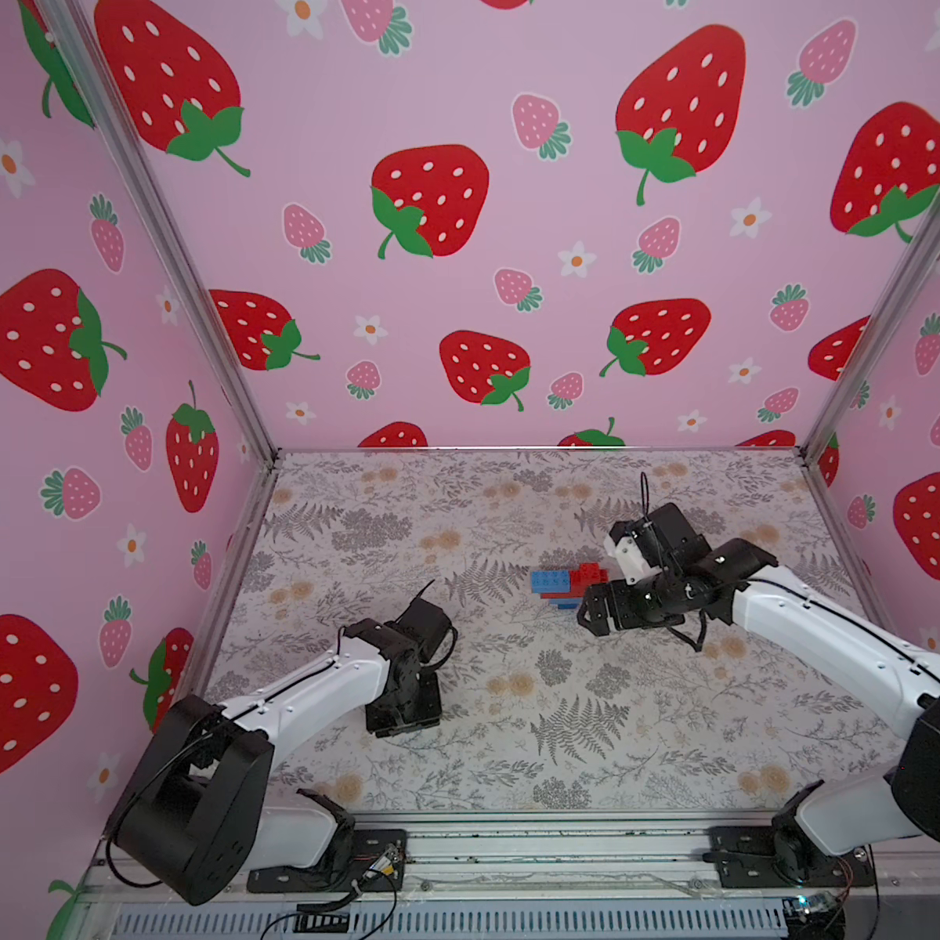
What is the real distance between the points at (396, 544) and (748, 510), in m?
0.696
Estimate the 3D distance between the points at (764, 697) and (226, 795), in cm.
77.7
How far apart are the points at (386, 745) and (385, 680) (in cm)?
29.4
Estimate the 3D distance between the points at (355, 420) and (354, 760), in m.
0.672
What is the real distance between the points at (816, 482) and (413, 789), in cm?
101.6
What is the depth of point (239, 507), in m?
1.184
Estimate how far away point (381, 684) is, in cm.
60.9
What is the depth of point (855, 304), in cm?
101.6
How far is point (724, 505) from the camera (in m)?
1.147
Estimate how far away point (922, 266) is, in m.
0.919
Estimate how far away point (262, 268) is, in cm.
97.0
